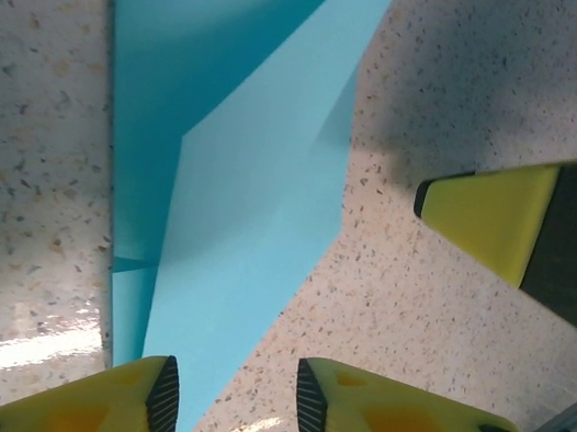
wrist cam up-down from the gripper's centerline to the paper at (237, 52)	Up by 6 cm
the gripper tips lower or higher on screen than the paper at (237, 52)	Lower
